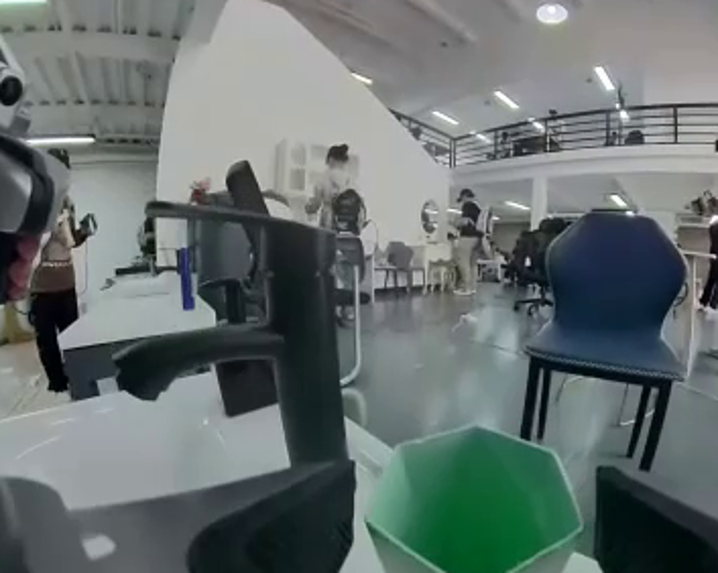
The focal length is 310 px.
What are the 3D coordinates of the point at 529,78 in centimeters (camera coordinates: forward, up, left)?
(566.5, 493.4, -343.5)

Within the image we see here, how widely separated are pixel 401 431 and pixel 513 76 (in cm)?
793.8

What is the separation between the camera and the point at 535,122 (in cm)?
536.4

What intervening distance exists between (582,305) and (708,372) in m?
1.452

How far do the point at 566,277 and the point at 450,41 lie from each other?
26.561ft

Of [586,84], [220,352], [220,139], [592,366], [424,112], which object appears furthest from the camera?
[424,112]

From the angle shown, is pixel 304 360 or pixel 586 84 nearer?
pixel 304 360

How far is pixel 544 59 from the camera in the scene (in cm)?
525.3

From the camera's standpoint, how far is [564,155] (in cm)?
471.8

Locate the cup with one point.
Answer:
(472,563)

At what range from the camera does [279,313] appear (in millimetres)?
190

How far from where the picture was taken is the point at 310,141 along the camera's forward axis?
3.738m

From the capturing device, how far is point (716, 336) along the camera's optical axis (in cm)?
159.1

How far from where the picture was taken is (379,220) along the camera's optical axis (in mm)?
4572

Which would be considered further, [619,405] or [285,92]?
[285,92]

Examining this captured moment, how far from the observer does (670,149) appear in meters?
3.114

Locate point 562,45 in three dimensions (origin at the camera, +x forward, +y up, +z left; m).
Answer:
(4.751, 5.348, -3.724)

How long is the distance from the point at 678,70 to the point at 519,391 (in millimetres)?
6451
